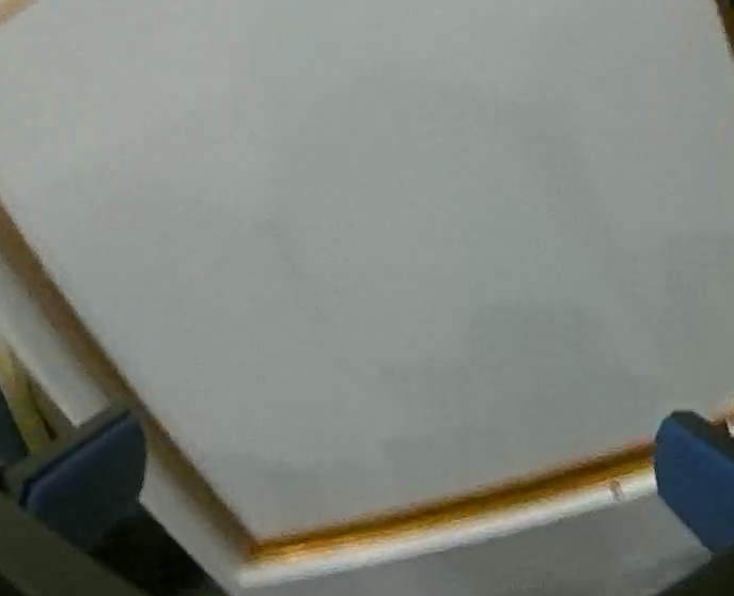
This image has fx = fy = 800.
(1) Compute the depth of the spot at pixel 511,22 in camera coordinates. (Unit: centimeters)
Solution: 46.9 centimeters
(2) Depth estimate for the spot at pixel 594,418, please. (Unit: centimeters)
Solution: 64.0 centimeters
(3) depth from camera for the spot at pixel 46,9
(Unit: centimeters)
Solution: 50.3 centimeters
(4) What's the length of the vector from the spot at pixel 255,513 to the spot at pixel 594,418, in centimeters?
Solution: 34.5 centimeters
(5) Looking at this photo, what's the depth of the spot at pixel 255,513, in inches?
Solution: 30.3 inches
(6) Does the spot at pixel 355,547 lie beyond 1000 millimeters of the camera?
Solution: No
